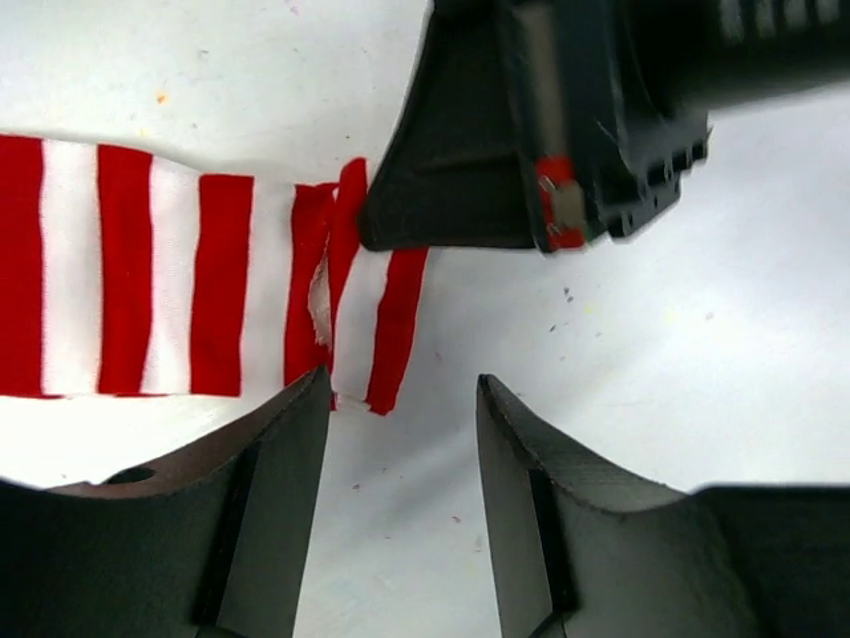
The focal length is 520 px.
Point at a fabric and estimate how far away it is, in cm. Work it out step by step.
Position in the image: (157, 278)
Edges: (204, 394), (214, 175)
Apparent span = sqrt((214 - 204)^2 + (394 - 175)^2) = 219 px
True span: about 7.6 cm
Depth = focal length * true span / apparent span = 520 * 7.6 / 219 = 18.0 cm
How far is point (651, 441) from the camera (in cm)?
23.2
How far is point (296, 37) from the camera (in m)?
0.190
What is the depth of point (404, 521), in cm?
20.2
